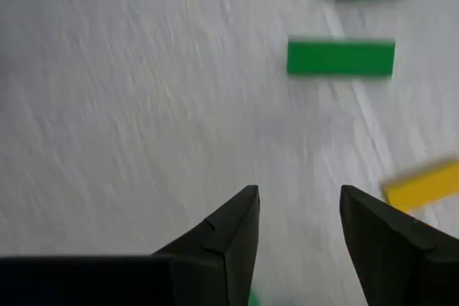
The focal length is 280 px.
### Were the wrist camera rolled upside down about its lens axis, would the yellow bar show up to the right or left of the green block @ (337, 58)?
left

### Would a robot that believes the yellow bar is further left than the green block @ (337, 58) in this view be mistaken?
yes

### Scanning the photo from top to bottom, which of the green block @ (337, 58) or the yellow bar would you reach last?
the yellow bar

